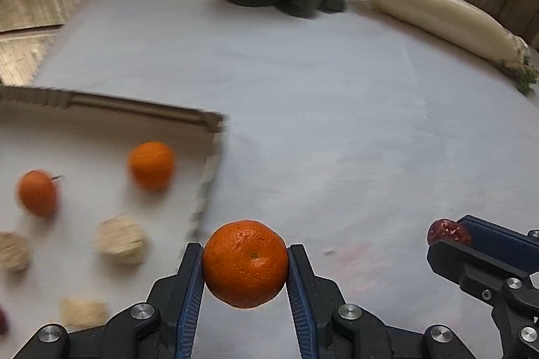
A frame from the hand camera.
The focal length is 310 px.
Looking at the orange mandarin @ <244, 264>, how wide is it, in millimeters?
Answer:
about 31 millimeters
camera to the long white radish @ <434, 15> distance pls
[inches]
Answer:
about 12.5 inches
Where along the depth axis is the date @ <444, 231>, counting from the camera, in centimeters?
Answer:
about 12.8 centimeters
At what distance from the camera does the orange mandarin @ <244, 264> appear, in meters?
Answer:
about 0.105 meters
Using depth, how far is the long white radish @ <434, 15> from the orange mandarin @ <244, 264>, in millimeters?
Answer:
about 416 millimeters
